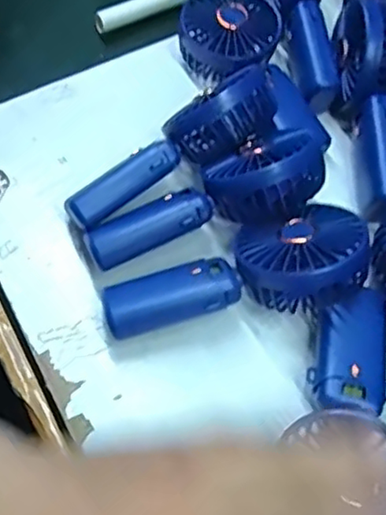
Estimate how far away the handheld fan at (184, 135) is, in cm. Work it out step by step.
Edge pixels: (68, 215), (271, 86)
Physical span ≈ 18.2 cm
Span in the image = √((271 - 68)² + (215 - 86)²) = 241 px
Focal length ≈ 630 px
Depth = focal length · physical span / span in the image = 630 · 18.2 / 241 = 47.6 cm
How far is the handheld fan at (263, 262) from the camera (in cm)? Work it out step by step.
Edge pixels: (106, 323), (368, 235)
Physical span ≈ 18.9 cm
Span in the image = √((368 - 106)² + (323 - 235)²) = 276 px
Depth = focal length · physical span / span in the image = 630 · 18.9 / 276 = 43.1 cm
